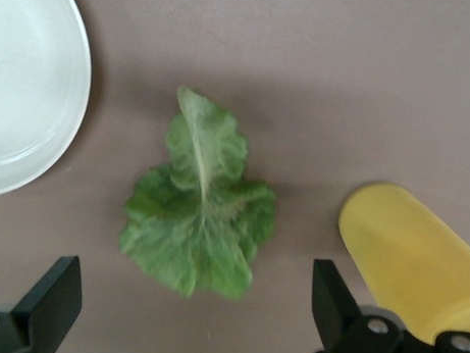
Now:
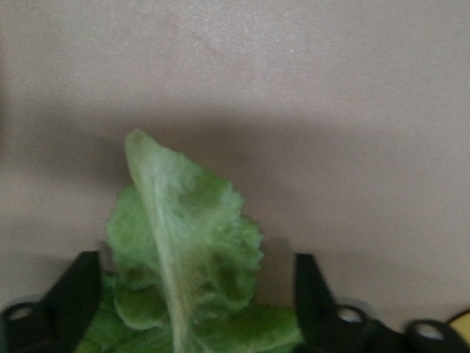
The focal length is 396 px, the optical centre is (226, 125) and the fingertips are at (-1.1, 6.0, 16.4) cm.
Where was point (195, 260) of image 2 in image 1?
[212, 152]
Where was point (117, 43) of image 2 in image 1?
[167, 37]
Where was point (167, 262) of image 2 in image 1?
[198, 151]
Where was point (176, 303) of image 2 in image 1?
[203, 173]
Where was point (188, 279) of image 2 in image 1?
[208, 161]
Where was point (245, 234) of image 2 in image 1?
[238, 140]
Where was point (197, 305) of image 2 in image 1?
[213, 175]
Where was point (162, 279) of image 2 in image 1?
[195, 161]
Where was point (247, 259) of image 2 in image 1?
[239, 153]
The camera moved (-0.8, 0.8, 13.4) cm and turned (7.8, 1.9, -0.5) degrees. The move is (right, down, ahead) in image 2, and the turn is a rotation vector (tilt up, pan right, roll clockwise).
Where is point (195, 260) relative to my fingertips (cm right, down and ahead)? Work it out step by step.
Same point in image 1: (212, 152)
Lens distortion: small
Corrected for the turn = (212, 152) rotated by (-7.8, -1.9, 0.5) degrees = (198, 207)
Parallax in y = 207 − 260 = -53 px
Pixels from centre = 207 − 125 = 82 px
Depth = (focal length × move down − pixels from centre × move ahead) / parallax = (396 × 0.8 − 82 × 13.4) / (-53) = (316.8 − 1098.8) / (-53) = -782 / (-53) = 14.8 cm
Right of the camera = (x − centre x) × depth / focal length = (195 − 226) × 14.8 / 396 = -1.2 cm
Down from the camera = (y − centre y) × depth / focal length = (260 − 125) × 14.8 / 396 = 5.0 cm
From the fingertips = (right, down, depth) − fingertips = (-1.2, 5.0, 14.8) − (-1.1, 6.0, 16.4) = (-0.1, -1.0, -1.6) cm
Is that point where the fingertips would close? maybe
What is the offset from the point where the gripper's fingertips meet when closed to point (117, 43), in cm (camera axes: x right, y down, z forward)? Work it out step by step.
Same point in image 1: (167, 37)
Lens distortion: small
Corrected for the turn = (167, 37) rotated by (-7.8, -1.9, 0.5) degrees = (155, 91)
Parallax in y = 91 − 43 = 48 px
Pixels from centre = 91 − 125 = -34 px
Depth = (focal length × move down − pixels from centre × move ahead) / parallax = (396 × 0.8 − (-34) × 13.4) / 48 = (316.8 − (-455.6)) / 48 = 772.4 / 48 = 16.1 cm
Right of the camera = (x − centre x) × depth / focal length = (117 − 226) × 16.1 / 396 = -4.4 cm
Down from the camera = (y − centre y) × depth / focal length = (43 − 125) × 16.1 / 396 = -3.3 cm
From the fingertips = (right, down, depth) − fingertips = (-4.4, -3.3, 16.1) − (-1.1, 6.0, 16.4) = (-3.3, -9.3, -0.3) cm
Is that point where the fingertips would close? no
